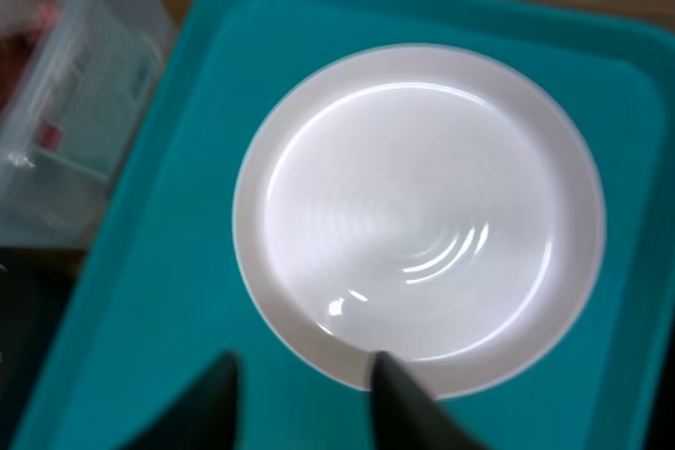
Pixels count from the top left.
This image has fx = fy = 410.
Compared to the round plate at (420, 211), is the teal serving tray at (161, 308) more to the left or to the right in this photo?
left
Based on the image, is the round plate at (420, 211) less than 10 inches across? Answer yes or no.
yes
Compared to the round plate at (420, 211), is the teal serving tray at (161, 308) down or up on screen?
down
